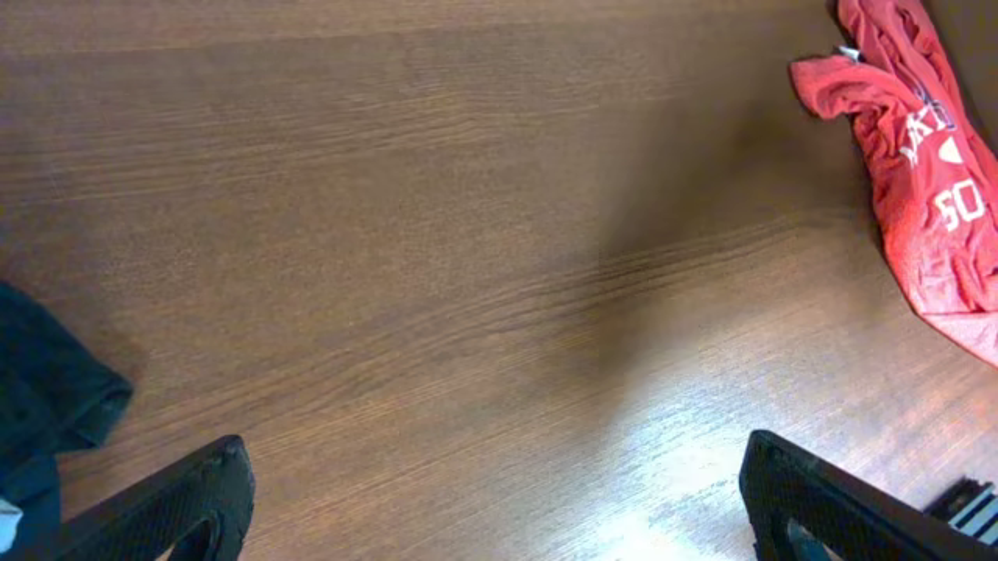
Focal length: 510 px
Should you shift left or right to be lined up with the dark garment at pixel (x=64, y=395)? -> left
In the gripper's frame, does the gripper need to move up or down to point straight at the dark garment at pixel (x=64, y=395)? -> down
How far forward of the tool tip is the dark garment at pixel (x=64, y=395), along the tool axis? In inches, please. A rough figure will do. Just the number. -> 6
